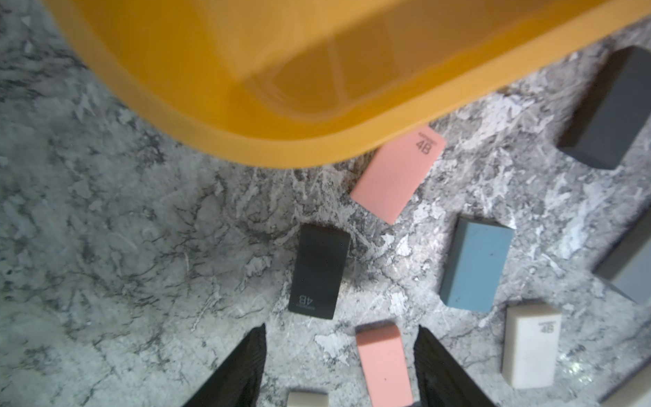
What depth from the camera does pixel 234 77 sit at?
10.4 cm

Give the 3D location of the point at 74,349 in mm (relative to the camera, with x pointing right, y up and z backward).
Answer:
(-147, -80, -141)

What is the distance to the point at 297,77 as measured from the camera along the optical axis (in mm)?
105

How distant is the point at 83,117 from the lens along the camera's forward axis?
11.5cm

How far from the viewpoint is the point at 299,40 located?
10.2cm

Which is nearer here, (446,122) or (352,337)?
(446,122)

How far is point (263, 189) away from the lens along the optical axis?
0.119 metres

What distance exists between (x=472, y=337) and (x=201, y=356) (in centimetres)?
16.0

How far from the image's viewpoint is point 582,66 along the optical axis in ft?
0.336

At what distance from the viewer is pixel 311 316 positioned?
0.400 feet

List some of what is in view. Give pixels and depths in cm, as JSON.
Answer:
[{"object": "pink eraser", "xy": [384, 366], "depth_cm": 12.6}, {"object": "black eraser", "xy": [319, 271], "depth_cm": 11.7}]

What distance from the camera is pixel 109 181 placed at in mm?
121

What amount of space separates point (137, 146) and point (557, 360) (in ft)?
0.850

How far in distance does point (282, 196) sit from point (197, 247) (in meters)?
0.053

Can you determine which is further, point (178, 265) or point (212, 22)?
point (178, 265)

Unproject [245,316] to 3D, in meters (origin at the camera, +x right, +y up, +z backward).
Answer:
(-0.045, -0.060, -0.133)

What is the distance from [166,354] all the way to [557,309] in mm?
223
